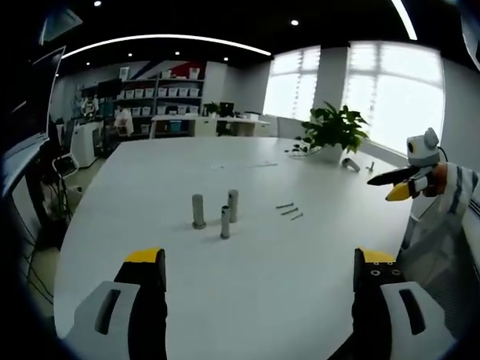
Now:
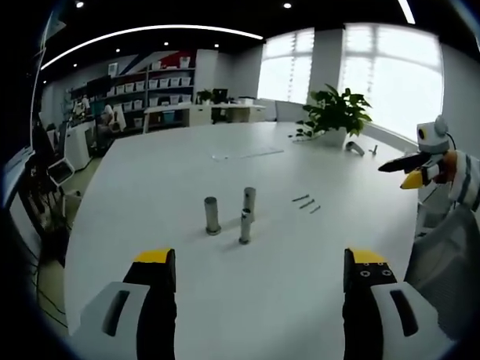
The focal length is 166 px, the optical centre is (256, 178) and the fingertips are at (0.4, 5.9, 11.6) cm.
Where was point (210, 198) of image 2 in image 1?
[197, 195]
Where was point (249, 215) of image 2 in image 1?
[229, 212]
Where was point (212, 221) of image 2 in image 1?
[198, 217]
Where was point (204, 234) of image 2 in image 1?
[190, 227]
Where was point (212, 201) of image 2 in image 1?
[199, 198]
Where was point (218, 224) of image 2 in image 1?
[203, 220]
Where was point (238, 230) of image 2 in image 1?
[219, 226]
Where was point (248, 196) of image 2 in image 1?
[231, 197]
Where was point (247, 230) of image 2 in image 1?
[226, 226]
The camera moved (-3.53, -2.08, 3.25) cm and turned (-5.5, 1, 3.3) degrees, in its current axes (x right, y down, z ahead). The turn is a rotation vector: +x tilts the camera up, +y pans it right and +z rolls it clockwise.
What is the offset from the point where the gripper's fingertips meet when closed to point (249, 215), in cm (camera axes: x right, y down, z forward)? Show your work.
Same point in image 1: (229, 212)
Lens distortion: small
Corrected for the turn = (229, 212) rotated by (5.5, -1, -3.3) degrees = (228, 197)
Shift in x = 228 - 249 = -21 px
Pixels from centre = 228 - 256 = -28 px
Depth = (focal length * move right - pixels from centre * move ahead) / shift = (166 * (-3.53) - (-28) * 3.25) / (-21) = (-585.98 - (-91)) / (-21) = -494.98 / (-21) = 23.6 cm
Right of the camera = (x - centre x) * depth / focal length = (249 - 256) * 23.6 / 166 = -1.0 cm
Down from the camera = (y - centre y) * depth / focal length = (215 - 178) * 23.6 / 166 = 5.3 cm
Offset = (right, down, depth) - fingertips = (-1.0, 5.3, 23.6) - (0.4, 5.9, 11.6) = (-1.4, -0.6, 12.0) cm
Is that point where the fingertips would close? no
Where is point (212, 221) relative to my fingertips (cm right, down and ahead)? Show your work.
Same point in image 1: (198, 217)
Lens distortion: small
Corrected for the turn = (198, 217) rotated by (5.5, -1, -3.3) degrees = (198, 204)
Shift in y = 204 - 221 = -17 px
Pixels from centre = 204 - 178 = 26 px
Depth = (focal length * move down - pixels from centre * move ahead) / shift = (166 * (-2.08) - 26 * 3.25) / (-17) = (-345.28 - 84.5) / (-17) = -429.78 / (-17) = 25.3 cm
Right of the camera ~ -7.1 cm
Down from the camera ~ 6.9 cm
Offset = (right, down, depth) - fingertips = (-7.1, 6.9, 25.3) - (0.4, 5.9, 11.6) = (-7.5, 1.0, 13.7) cm
Is that point where the fingertips would close? no
